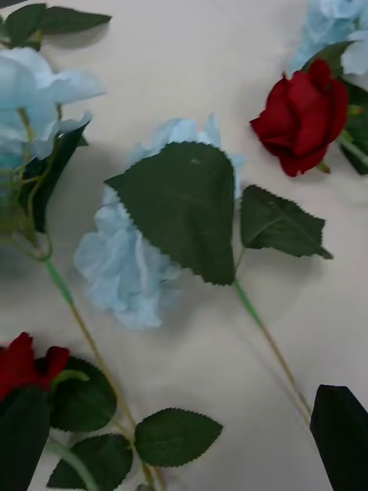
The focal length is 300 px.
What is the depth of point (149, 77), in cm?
29.6
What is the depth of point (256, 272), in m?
0.259
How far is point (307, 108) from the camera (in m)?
0.241
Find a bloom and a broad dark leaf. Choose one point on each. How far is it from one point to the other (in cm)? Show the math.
Bloom: at (299, 121), depth ≈ 24.4 cm
Broad dark leaf: at (166, 437), depth ≈ 19.1 cm
Difference across the image ≈ 24.8 cm
Depth difference = 24.4 − 19.1 = 5.3 cm
Total distance = √(difference across the image² + depth difference²) = √(24.8² + 5.3²) = 25.4 cm
